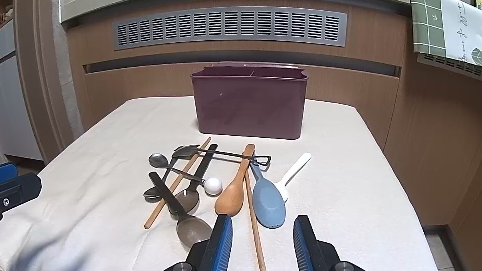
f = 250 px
Would you say the maroon utensil holder near (240,99) is wider than 20in? (Y/N) Answer: N
the maroon utensil holder near (240,99) vs the wooden spoon near (229,204), which is further away Answer: The maroon utensil holder
camera to the green checked towel near (451,29) distance pls Answer: About 15.2in
